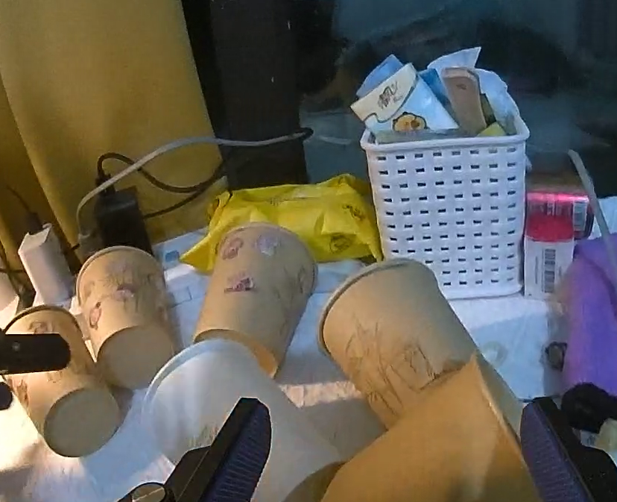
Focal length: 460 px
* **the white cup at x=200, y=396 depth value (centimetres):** 18.5
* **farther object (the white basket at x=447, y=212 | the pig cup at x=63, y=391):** white basket
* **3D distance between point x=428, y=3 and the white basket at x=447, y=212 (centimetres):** 21.9
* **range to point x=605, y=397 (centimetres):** 17.5
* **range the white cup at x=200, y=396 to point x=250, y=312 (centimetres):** 7.4
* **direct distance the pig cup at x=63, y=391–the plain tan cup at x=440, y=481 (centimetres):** 20.4
